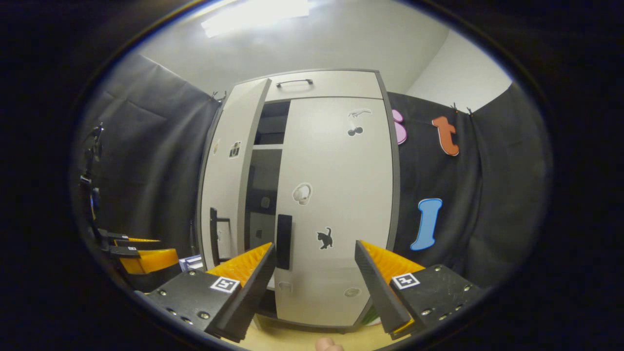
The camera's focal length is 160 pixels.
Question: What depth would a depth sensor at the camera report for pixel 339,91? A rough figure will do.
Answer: roughly 38 cm

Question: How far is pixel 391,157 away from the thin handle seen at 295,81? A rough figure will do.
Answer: roughly 39 cm

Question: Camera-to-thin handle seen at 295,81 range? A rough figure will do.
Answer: roughly 41 cm

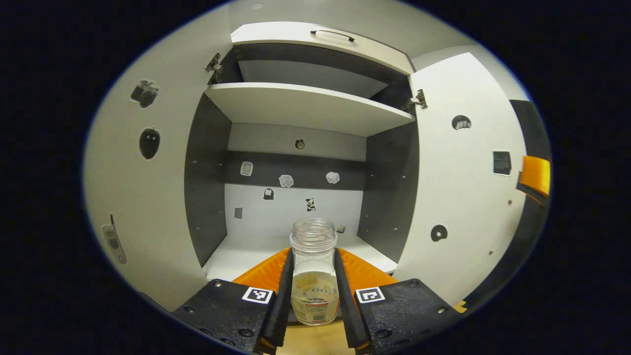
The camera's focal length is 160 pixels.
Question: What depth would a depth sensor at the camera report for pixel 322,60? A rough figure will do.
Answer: roughly 30 cm

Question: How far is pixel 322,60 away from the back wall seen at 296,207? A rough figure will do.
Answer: roughly 49 cm

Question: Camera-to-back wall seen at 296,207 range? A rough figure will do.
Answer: roughly 48 cm

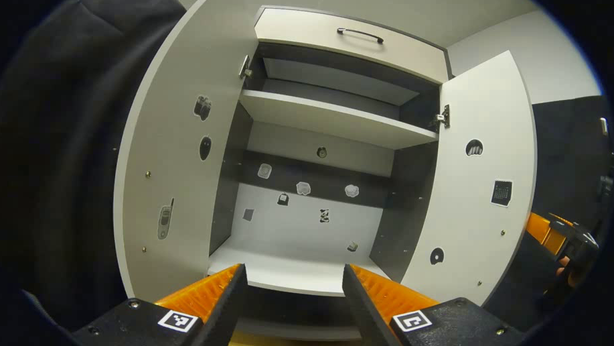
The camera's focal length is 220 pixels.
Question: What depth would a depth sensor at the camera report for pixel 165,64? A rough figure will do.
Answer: roughly 15 cm

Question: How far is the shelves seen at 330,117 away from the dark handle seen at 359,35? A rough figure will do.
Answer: roughly 26 cm

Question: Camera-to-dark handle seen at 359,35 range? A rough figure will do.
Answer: roughly 41 cm

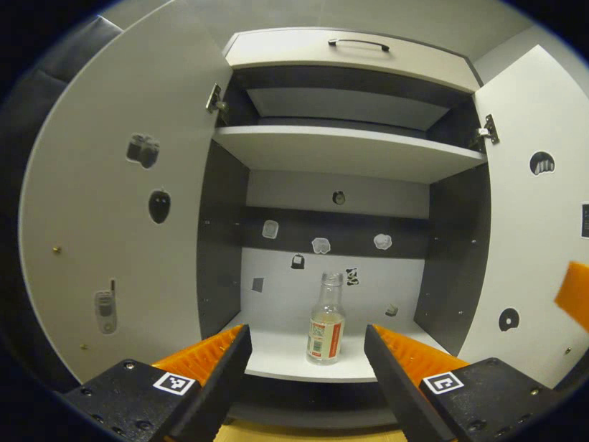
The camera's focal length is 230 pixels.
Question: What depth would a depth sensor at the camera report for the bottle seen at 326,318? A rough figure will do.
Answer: roughly 33 cm

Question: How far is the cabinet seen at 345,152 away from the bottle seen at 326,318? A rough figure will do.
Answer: roughly 33 cm

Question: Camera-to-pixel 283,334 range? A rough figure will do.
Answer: roughly 45 cm

